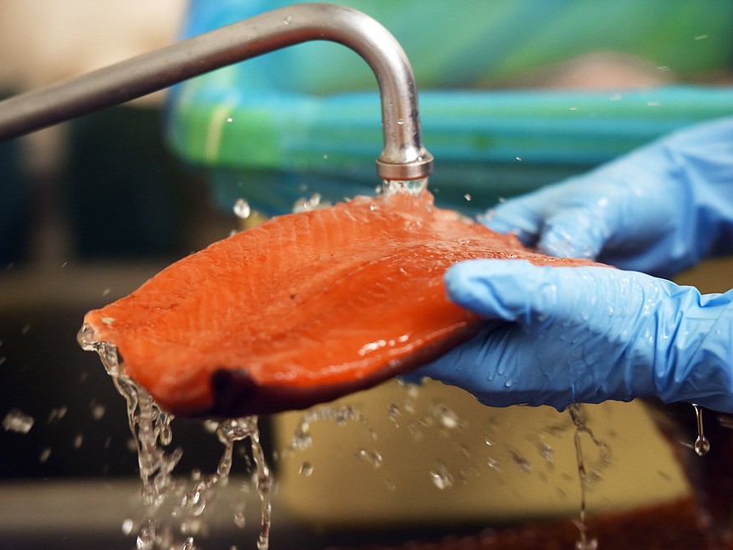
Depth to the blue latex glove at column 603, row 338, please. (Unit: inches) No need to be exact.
about 26 inches
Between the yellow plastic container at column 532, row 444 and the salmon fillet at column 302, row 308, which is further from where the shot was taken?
the yellow plastic container
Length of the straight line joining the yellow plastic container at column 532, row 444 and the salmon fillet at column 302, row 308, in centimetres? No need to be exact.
about 39 centimetres
